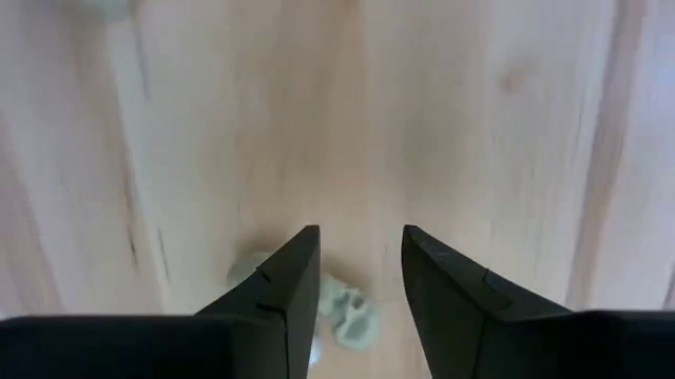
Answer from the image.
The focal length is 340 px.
The depth of the spot at column 105, row 248 is 14.3cm.
The depth of the spot at column 598, row 27 is 11.9cm.
The depth of the pale skull located at column 348, row 311 is 15.1cm.
The depth of the spot at column 482, row 274 is 7.4cm.
The depth of the spot at column 558, row 26 is 11.9cm.
